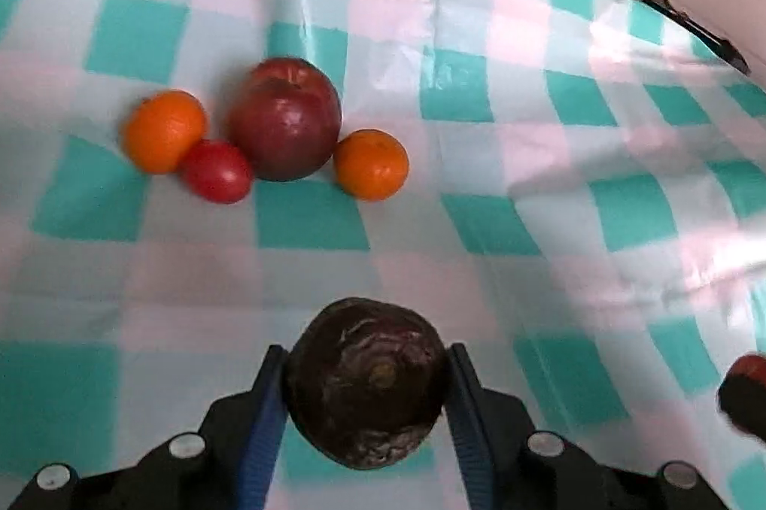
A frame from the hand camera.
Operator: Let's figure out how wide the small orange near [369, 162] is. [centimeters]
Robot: 4.0 centimeters
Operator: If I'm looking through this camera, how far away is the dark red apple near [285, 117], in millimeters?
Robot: 220 millimeters
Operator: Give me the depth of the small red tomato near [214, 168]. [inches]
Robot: 8.3 inches
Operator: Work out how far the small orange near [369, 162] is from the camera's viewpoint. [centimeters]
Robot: 24.1 centimeters
